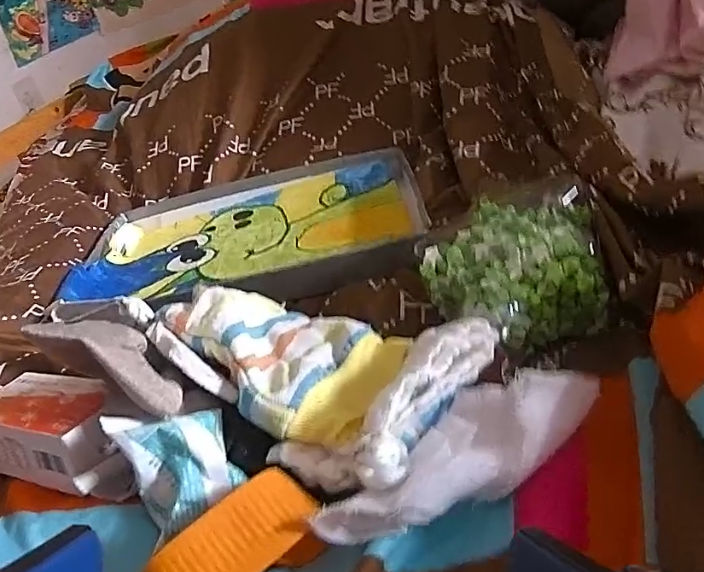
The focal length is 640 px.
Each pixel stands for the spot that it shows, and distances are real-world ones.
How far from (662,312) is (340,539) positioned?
0.680ft

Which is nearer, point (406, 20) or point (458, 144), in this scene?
point (458, 144)

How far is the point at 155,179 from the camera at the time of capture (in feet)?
2.731

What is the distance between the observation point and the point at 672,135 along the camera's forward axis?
1.797 ft

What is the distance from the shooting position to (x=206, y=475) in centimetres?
32.1

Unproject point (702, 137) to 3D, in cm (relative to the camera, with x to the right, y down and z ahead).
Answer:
(30.2, -13.8, 47.8)

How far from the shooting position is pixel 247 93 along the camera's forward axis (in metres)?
0.865

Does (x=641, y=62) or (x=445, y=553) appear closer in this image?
(x=445, y=553)

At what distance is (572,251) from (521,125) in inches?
14.44

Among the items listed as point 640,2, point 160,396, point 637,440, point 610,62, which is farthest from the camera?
point 610,62

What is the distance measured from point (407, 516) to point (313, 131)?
63.3 cm

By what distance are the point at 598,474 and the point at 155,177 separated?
0.714 m

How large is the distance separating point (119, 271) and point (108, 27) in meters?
0.936

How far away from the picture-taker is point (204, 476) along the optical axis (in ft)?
1.055

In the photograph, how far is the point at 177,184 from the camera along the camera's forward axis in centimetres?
81.3

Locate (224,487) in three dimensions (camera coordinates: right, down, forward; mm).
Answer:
(-68, 107, 321)

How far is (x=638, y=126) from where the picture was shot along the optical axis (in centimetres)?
58.9

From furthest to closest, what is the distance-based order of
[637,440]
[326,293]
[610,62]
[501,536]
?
[610,62] > [326,293] > [637,440] > [501,536]

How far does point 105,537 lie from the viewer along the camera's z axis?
1.069 ft

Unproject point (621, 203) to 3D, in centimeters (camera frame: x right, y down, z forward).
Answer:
(21.1, -7.0, 46.4)

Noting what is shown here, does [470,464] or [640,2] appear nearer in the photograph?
[470,464]

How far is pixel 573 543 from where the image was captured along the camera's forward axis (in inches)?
10.01

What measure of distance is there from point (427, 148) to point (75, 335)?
1.590ft
